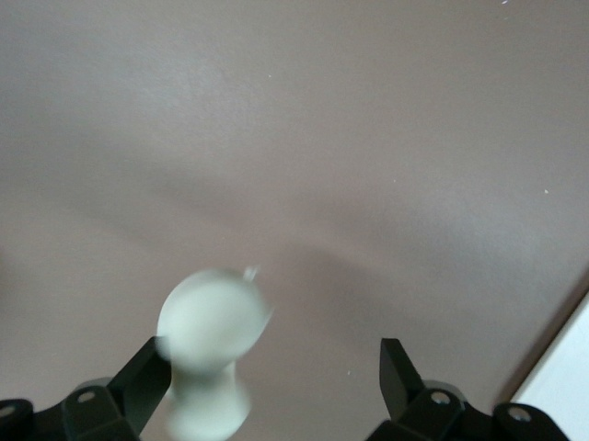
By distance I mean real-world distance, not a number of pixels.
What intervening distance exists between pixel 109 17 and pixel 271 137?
0.161 metres

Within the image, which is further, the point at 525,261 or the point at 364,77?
the point at 525,261

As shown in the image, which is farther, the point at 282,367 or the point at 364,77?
the point at 282,367

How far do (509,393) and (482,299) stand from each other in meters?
0.106

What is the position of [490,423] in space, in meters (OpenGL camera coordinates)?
(0.054, -0.056, -0.100)

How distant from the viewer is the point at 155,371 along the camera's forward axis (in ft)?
0.443

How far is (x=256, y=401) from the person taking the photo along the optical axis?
0.352 m

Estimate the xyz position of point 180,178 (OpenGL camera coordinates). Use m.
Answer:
(-0.101, 0.040, -0.310)

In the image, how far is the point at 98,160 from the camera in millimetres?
307

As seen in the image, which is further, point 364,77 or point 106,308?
point 106,308

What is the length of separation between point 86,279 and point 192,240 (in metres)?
0.109

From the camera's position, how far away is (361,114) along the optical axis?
29.9 centimetres

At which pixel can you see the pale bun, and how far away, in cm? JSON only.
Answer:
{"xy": [212, 334], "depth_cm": 16.6}

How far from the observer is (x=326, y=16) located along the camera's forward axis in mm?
284

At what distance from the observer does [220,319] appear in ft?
0.570

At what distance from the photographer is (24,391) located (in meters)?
0.350

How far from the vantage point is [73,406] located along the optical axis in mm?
99

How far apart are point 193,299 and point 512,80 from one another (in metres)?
0.302
